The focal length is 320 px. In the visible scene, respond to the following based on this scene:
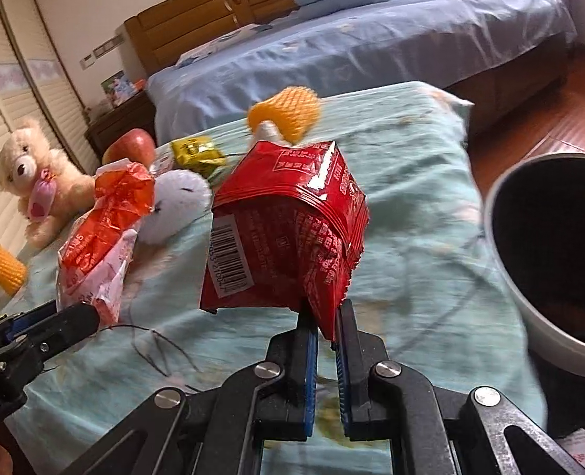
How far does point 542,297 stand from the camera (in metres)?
0.258

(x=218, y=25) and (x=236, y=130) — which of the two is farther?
(x=218, y=25)

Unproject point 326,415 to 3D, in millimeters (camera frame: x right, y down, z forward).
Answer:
(14, 81, 130)

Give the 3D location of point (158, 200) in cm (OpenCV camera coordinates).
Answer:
(-12.4, -3.3, 28.0)

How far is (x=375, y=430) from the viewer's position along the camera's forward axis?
66mm

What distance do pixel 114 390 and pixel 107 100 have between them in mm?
2481

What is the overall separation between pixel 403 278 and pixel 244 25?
2.654m

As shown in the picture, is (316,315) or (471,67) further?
(471,67)

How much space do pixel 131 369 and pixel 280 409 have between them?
6.81 inches

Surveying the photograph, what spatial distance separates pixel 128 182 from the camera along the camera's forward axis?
0.545ft

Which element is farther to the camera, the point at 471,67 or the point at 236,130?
the point at 471,67

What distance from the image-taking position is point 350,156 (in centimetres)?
28.5

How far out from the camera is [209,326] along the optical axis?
0.197 m

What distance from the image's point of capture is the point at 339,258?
107mm

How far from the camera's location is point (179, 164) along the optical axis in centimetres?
33.2

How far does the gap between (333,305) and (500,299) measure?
10.3 centimetres

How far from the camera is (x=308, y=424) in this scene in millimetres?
67

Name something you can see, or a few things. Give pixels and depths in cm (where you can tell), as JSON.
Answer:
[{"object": "red snack packet", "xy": [283, 246], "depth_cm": 11.2}, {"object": "orange foam sleeve", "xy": [5, 267]}, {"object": "bed", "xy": [367, 42], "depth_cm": 61.5}, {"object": "teddy bear", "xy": [37, 189]}]
